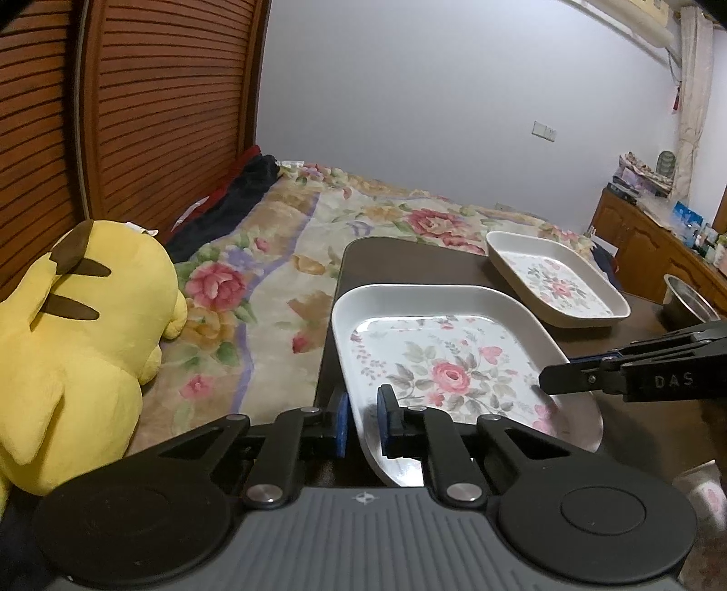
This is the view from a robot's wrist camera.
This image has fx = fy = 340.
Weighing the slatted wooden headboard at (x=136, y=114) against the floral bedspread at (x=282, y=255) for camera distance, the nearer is the slatted wooden headboard.
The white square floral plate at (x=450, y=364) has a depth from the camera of nineteen centimetres.
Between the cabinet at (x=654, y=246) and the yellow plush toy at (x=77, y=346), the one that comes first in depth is the yellow plush toy.
